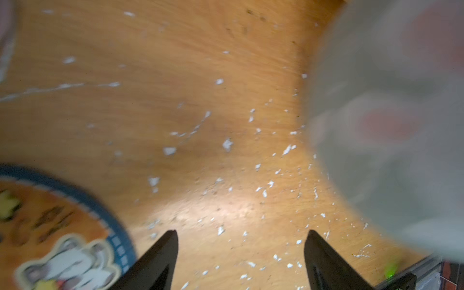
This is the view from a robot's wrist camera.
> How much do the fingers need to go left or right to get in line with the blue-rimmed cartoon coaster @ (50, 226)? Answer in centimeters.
left: 11.9 cm
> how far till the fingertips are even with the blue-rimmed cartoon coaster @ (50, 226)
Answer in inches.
~0.3 in
